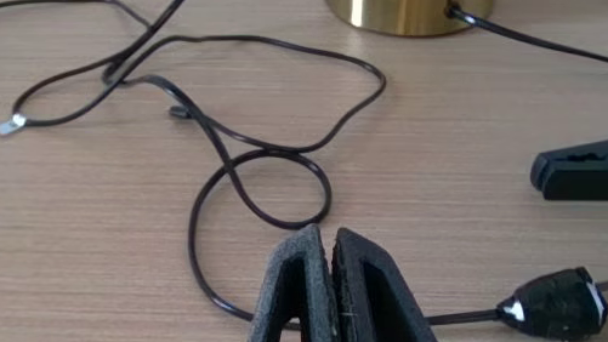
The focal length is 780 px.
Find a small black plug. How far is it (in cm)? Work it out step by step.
Pixel: (558, 307)
Edge pixels: (553, 274), (572, 339)
Size in the image = sqrt((572 - 553)^2 + (339 - 274)^2) = 68 px
True size: about 2.8 cm
Distance from the camera = focal length * true size / size in the image = 780 * 2.8 / 68 = 32.1 cm
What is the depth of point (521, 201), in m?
0.40
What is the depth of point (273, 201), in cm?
40.0
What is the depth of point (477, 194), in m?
0.40
